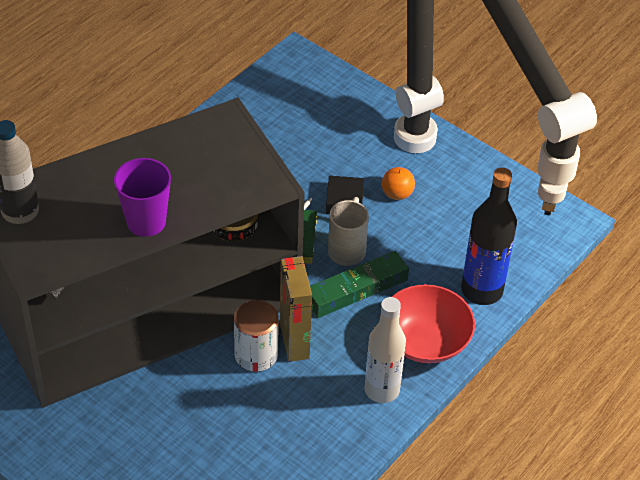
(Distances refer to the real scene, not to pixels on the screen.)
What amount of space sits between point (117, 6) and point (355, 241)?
2.045 m

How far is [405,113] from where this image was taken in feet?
9.331

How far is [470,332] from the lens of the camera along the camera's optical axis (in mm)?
2580

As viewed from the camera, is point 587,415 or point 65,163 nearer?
point 65,163

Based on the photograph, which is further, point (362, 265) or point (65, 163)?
point (362, 265)

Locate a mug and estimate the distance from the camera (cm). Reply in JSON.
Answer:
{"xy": [348, 232], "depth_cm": 265.1}

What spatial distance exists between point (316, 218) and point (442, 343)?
1.140ft

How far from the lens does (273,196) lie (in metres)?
2.431

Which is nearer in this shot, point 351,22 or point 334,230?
point 334,230

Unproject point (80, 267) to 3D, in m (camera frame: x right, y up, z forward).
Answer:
(-0.368, -0.042, 2.325)

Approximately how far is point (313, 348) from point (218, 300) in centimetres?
19.1

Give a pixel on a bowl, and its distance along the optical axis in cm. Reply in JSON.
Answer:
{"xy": [434, 323], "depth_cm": 263.8}

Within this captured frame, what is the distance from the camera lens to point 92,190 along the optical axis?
2.428 meters

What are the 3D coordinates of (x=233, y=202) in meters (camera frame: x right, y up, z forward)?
(-0.138, 0.060, 2.420)

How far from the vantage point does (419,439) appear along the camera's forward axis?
3535mm

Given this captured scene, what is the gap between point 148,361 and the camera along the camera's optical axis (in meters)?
2.562

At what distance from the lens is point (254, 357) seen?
8.303 ft

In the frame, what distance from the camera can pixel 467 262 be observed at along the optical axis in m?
2.624

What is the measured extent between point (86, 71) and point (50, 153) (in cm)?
32.9
